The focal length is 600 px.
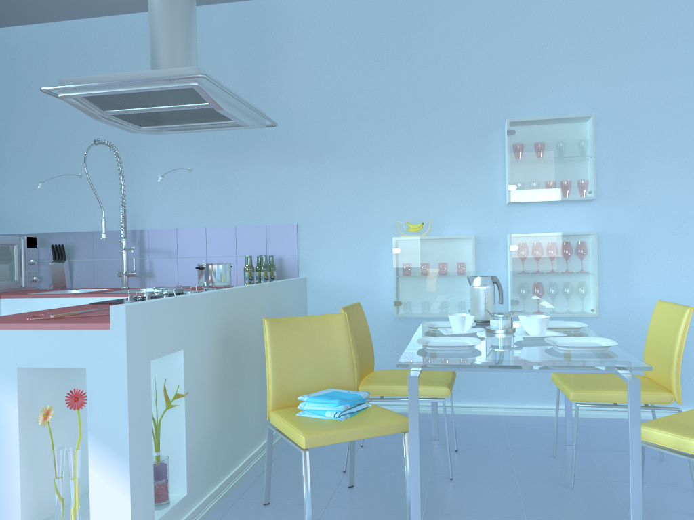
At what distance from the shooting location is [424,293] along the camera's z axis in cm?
333

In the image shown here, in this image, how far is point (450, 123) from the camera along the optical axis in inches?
136

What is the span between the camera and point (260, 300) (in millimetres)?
2807

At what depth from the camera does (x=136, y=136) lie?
3833 mm

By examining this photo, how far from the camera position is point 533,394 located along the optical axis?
3.38 metres

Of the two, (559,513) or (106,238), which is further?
(106,238)

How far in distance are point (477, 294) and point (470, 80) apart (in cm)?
135

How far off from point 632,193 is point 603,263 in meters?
0.41

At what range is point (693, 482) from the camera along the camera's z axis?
2281 millimetres

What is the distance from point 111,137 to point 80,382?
2261 mm

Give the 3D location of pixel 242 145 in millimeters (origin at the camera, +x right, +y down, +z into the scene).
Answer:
(-644, -702, 3695)

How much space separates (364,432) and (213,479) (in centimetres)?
70

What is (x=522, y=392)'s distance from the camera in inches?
134

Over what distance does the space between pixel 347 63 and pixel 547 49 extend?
3.72ft

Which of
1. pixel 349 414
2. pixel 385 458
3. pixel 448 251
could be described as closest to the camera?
pixel 349 414

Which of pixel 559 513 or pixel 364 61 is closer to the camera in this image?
pixel 559 513

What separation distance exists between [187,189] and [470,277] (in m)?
1.92

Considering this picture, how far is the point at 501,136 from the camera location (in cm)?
340

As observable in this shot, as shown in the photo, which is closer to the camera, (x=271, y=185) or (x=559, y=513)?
(x=559, y=513)

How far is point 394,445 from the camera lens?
291cm

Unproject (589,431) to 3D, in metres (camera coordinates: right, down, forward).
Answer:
(1.24, 0.87, 3.06)

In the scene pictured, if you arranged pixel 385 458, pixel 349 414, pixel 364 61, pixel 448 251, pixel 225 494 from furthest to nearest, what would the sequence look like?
pixel 364 61, pixel 448 251, pixel 385 458, pixel 225 494, pixel 349 414

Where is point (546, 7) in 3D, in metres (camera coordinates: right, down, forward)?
(1.11, -1.40, 3.34)
